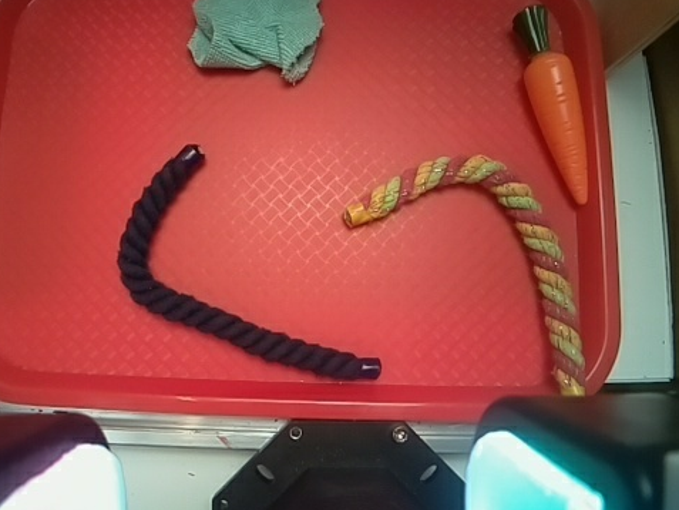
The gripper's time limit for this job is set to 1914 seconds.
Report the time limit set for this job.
The time limit is 1914 seconds.
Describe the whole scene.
A red tray holds a dark twisted rope, a multicoloured twisted rope, an orange toy carrot and a crumpled green-blue cloth. The ropes are both bent into curves, with the carrot at the upper right and the cloth at the top. Parts of a dark gripper show along the bottom edge.
Need depth of the red tray at [0, 138] from the camera. Measure in centimetres.
28.9
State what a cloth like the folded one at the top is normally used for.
Wiping and cleaning surfaces
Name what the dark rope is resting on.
A red tray
